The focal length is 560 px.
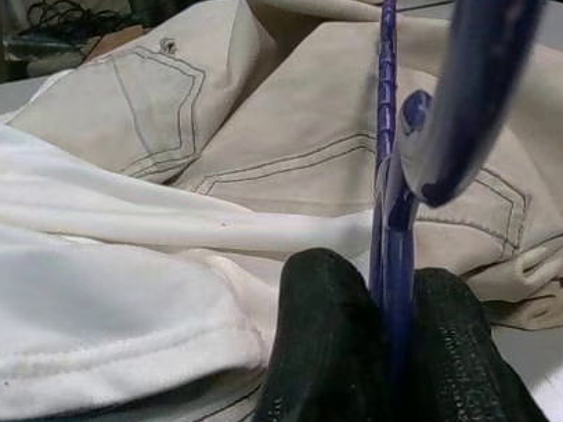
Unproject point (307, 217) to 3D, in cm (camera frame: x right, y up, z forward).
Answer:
(0.9, -0.3, 19.1)

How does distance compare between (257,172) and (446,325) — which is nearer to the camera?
(446,325)

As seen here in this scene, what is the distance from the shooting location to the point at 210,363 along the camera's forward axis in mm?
142

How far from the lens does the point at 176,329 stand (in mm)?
149

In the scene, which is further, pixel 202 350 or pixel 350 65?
pixel 350 65

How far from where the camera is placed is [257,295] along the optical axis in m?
0.171

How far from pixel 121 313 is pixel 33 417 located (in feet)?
0.102

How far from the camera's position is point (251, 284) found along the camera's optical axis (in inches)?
6.82

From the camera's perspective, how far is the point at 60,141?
28.8cm

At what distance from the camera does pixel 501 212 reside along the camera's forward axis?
0.206 metres

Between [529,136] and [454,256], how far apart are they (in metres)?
0.085

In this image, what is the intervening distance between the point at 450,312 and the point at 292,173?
7.02 inches

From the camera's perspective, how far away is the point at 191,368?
0.462ft

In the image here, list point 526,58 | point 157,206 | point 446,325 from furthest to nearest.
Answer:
point 157,206 > point 446,325 > point 526,58

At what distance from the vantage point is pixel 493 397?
0.060 metres

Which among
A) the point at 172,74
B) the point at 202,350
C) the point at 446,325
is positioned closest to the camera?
the point at 446,325

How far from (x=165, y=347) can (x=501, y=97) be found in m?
0.116

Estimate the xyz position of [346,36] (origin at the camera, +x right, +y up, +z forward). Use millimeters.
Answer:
(33, 85, 280)

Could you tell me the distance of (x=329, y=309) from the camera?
0.245 ft

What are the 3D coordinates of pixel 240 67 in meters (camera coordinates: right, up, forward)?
(-0.020, 0.071, 0.287)

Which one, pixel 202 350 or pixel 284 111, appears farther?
pixel 284 111

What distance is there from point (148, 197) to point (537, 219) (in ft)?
0.493
